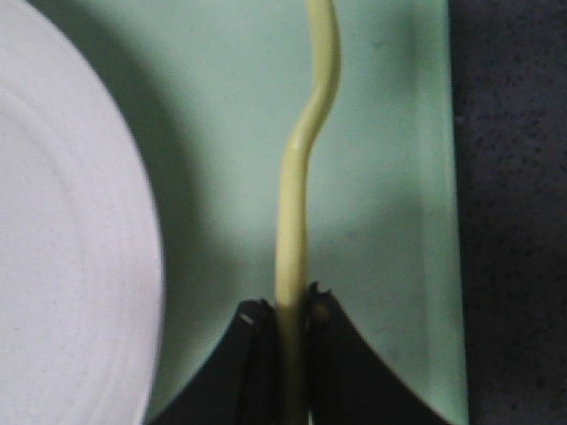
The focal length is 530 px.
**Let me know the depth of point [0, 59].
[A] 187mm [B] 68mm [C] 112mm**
[A] 187mm

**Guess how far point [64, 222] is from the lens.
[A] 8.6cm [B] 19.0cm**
[B] 19.0cm

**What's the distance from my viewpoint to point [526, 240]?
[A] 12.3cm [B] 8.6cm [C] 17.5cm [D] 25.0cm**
[C] 17.5cm

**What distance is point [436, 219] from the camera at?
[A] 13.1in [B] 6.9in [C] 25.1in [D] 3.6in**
[B] 6.9in

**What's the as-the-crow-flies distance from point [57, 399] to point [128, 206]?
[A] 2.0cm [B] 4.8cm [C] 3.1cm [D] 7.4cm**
[D] 7.4cm

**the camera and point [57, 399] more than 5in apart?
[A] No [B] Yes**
[B] Yes

